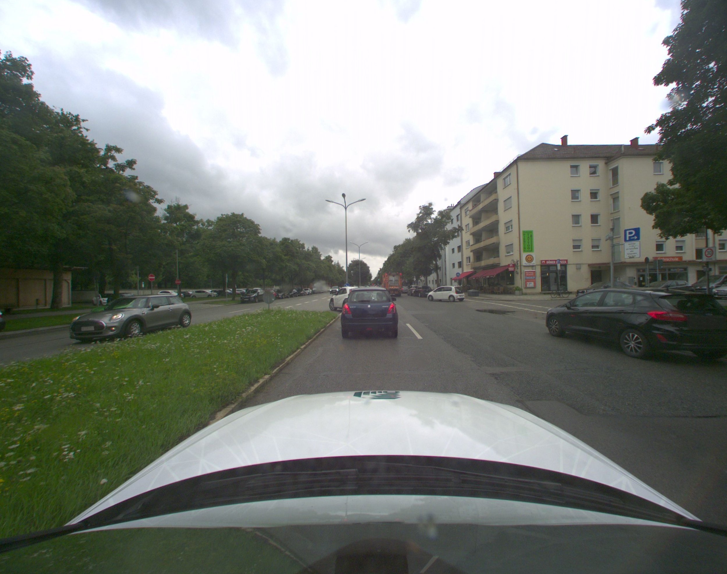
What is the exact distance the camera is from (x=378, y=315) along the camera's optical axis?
797 cm

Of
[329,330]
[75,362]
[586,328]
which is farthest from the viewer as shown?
[329,330]

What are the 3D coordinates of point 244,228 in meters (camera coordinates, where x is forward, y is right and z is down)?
(34.55, -14.40, -7.05)

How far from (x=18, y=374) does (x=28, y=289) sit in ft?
102

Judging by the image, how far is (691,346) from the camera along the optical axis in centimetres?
506

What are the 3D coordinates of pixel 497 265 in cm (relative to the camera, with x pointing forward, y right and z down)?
(3619, 1752, -283)

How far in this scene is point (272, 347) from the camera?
5762 millimetres

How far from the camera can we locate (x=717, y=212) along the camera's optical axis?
11.3 m

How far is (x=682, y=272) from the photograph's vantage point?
95.0 feet

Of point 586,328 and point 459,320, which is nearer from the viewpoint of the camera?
point 586,328

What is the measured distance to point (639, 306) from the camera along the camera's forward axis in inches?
224

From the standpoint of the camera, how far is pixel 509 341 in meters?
7.43

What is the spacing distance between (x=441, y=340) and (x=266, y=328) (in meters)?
5.17

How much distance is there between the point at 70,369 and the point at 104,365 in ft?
1.31

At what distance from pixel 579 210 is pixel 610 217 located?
11.7ft

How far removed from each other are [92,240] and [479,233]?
144ft

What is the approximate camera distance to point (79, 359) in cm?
517

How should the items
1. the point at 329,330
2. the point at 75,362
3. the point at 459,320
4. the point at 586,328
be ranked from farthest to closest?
the point at 459,320 → the point at 329,330 → the point at 586,328 → the point at 75,362

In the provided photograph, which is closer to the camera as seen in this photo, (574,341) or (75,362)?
(75,362)

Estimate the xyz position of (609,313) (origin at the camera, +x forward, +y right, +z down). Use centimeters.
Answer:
(638, 575, 61)

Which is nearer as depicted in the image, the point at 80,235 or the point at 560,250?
the point at 80,235

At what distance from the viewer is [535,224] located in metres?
30.1

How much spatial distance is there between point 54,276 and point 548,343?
128ft
